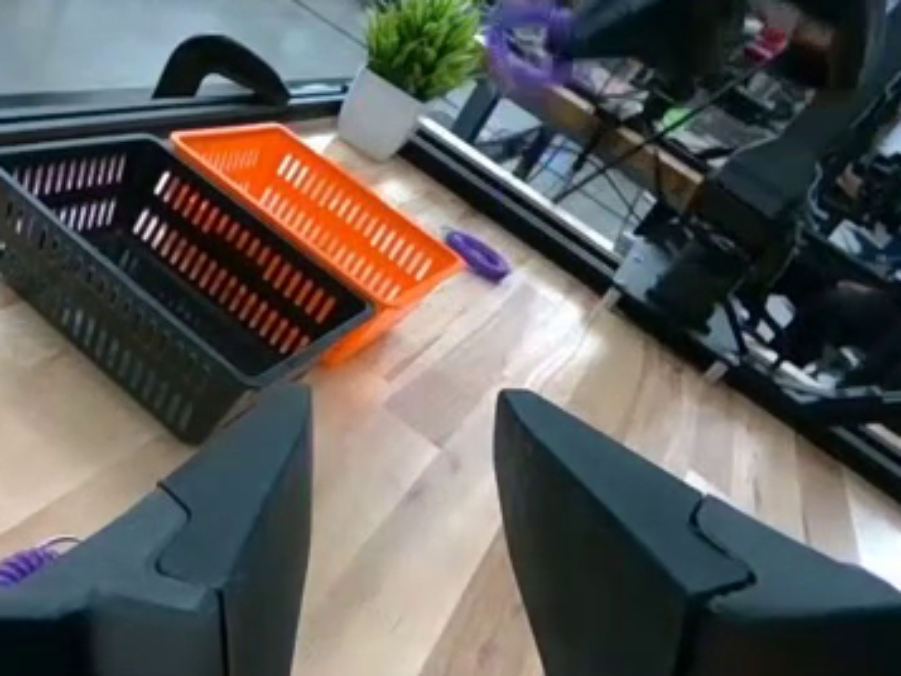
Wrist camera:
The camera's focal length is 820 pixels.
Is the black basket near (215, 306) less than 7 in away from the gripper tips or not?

no

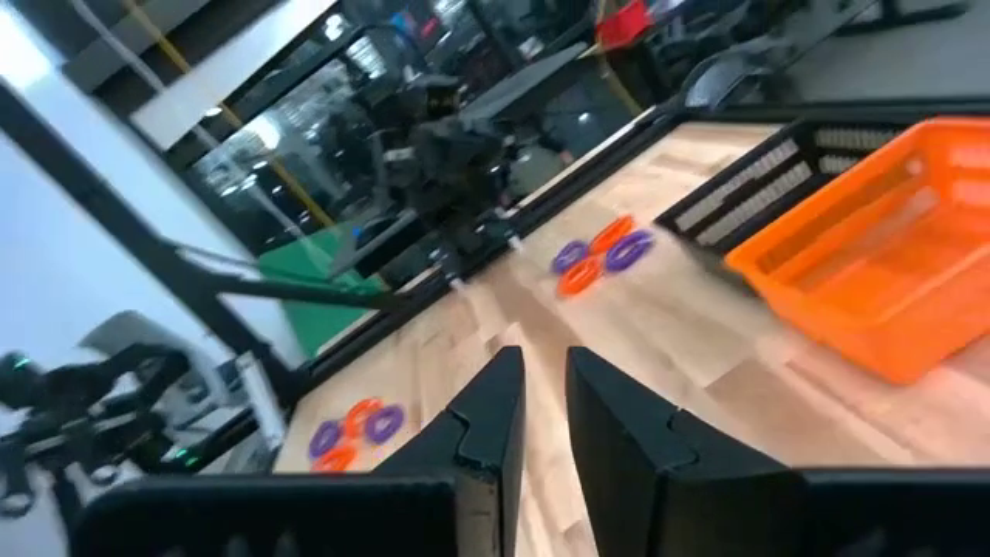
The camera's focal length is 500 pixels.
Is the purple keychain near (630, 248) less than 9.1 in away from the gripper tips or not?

no

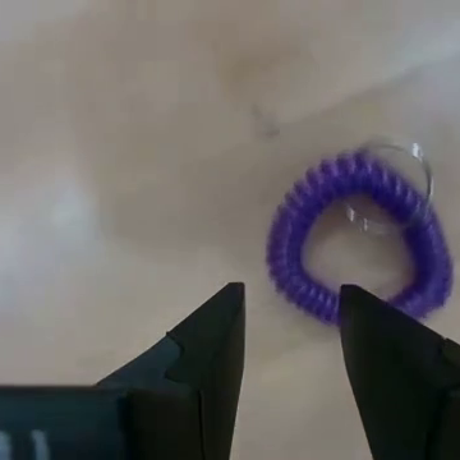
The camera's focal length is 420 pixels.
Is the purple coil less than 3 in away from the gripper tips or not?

yes

